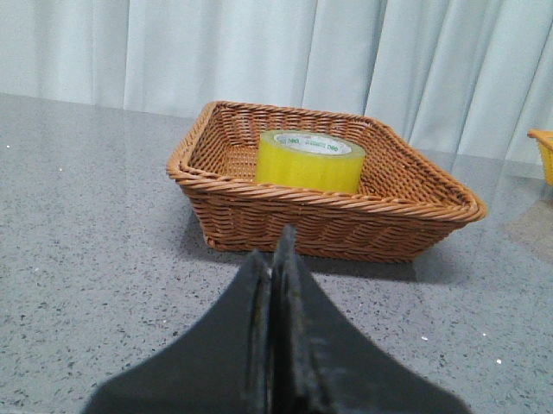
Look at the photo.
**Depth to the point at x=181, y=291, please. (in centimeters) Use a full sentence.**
The point at x=181, y=291 is at a depth of 27.9 cm.

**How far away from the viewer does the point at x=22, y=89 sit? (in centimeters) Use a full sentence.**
The camera is separated from the point at x=22, y=89 by 75.7 cm.

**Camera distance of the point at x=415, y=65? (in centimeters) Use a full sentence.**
The point at x=415, y=65 appears at a camera distance of 74.5 cm.

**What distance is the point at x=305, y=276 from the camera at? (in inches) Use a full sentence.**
Seen from the camera, the point at x=305, y=276 lies at a depth of 4.0 in.

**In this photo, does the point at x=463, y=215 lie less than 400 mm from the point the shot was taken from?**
Yes

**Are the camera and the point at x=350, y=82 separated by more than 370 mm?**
Yes

